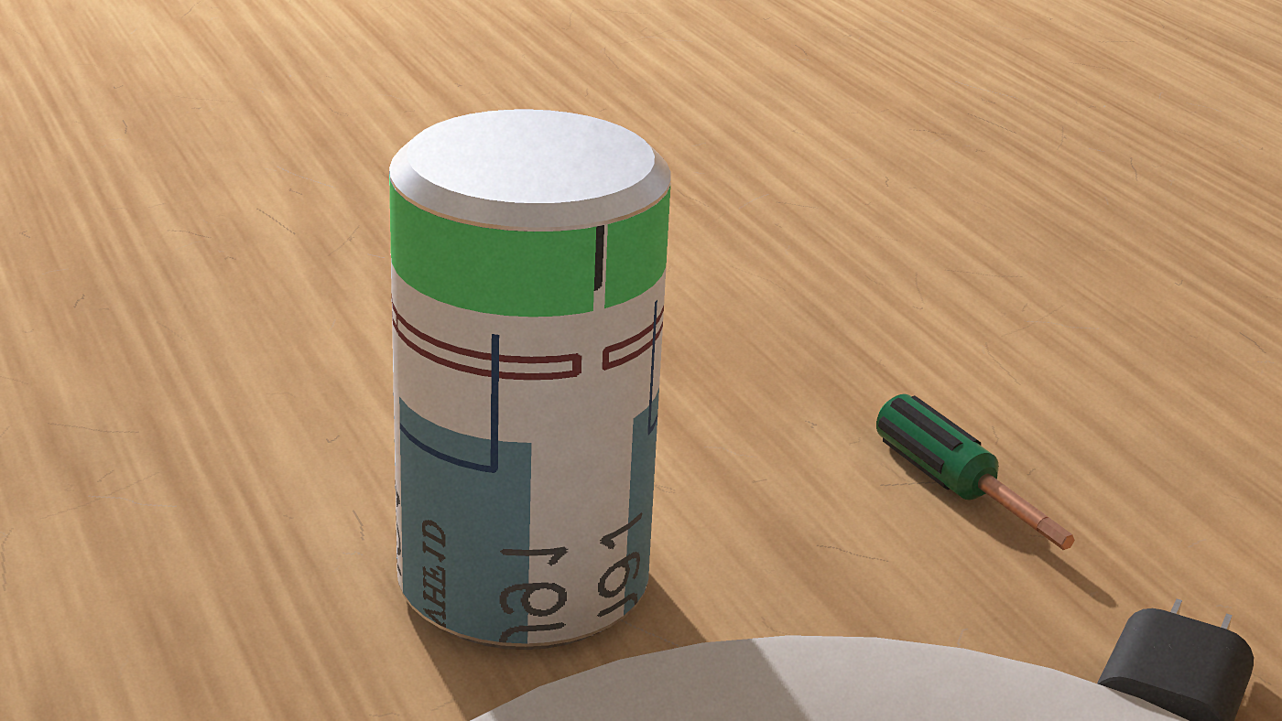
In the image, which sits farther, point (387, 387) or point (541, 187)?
point (387, 387)

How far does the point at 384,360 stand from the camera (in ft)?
1.988

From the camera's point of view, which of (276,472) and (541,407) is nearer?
(541,407)

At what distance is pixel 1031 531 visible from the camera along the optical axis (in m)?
0.535

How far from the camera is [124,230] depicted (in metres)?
0.684

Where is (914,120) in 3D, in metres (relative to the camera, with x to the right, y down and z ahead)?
(0.118, -0.104, 0.819)

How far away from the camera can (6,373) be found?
1.928ft

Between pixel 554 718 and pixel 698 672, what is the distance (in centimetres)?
3.8

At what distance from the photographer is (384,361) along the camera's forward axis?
1.986 feet

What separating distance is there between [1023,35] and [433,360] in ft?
1.856

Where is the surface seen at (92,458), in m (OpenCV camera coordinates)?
(-0.158, 0.028, 0.546)

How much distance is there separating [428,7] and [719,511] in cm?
46.2

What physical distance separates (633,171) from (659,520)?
0.425 feet

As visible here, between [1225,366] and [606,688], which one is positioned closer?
[606,688]

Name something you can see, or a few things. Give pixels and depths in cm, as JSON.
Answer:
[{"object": "screwdriver", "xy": [956, 460], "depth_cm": 54.1}]

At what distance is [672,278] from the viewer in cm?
66.9

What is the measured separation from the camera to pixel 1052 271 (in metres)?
0.689

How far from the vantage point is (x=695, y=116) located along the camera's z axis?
81.1 cm
